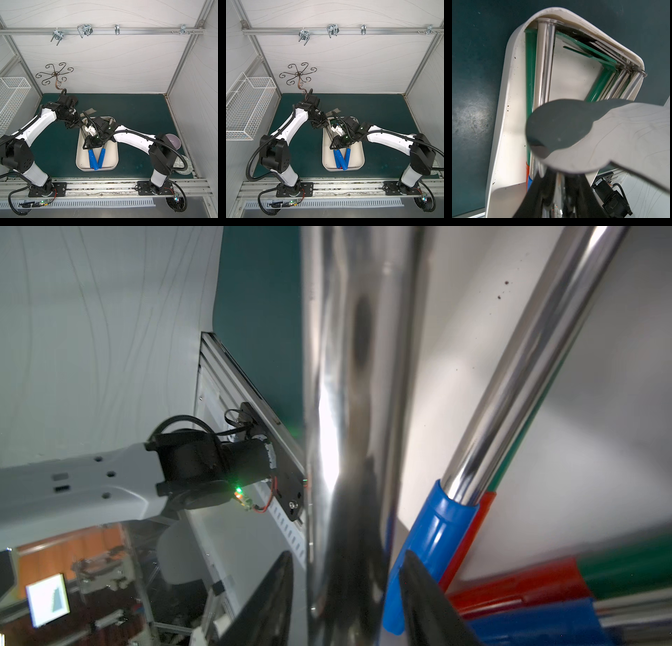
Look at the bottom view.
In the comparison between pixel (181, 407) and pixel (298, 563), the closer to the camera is pixel (298, 563).
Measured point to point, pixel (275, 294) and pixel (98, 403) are 0.39 meters apart.
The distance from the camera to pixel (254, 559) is 0.46 meters.
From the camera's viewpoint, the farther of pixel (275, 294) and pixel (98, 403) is pixel (98, 403).
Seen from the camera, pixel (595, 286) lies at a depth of 0.10 meters.
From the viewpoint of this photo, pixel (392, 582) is 0.18 meters away.
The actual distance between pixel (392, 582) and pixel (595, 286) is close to 0.19 meters.
